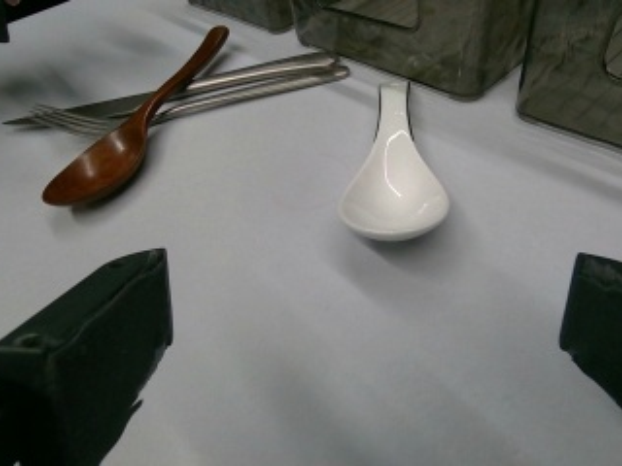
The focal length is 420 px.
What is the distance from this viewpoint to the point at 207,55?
0.291 meters

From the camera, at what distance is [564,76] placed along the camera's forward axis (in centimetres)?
17.8

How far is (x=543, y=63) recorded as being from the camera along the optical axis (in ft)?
0.597

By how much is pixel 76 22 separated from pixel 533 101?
451mm

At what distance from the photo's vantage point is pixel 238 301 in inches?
6.52

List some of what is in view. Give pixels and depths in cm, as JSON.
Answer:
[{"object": "white spoon", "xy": [395, 189], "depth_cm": 17.8}]

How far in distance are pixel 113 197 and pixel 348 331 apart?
0.152 metres

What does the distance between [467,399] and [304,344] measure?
2.18 inches

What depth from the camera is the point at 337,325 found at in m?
0.150

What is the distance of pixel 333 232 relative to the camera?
7.05 inches

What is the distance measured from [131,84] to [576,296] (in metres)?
0.321

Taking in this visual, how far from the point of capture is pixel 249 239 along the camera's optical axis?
0.186 meters

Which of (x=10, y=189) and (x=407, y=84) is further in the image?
(x=10, y=189)

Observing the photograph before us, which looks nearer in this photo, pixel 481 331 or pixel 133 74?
pixel 481 331

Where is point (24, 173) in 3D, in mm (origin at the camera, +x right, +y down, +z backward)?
(-175, -36, -261)

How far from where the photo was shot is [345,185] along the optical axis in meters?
0.196

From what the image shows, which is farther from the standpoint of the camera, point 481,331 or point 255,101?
point 255,101

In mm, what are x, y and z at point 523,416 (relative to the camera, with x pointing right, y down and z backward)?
(61, 52, -118)
